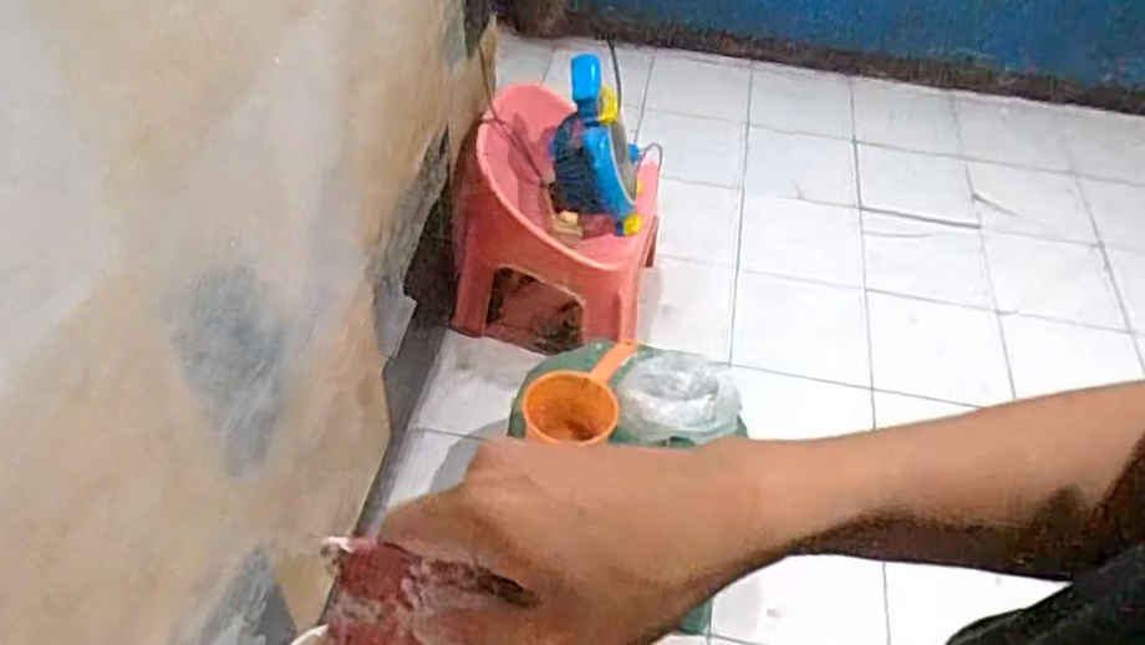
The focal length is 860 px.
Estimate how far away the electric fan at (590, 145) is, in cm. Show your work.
Edges: (595, 55), (592, 215)
Real size ~ 28.4 cm
Size in pixels = sqrt((595 - 592)**2 + (215 - 55)**2) = 160 px
Depth = focal length * real size / size in pixels = 860 * 28.4 / 160 = 152.7 cm
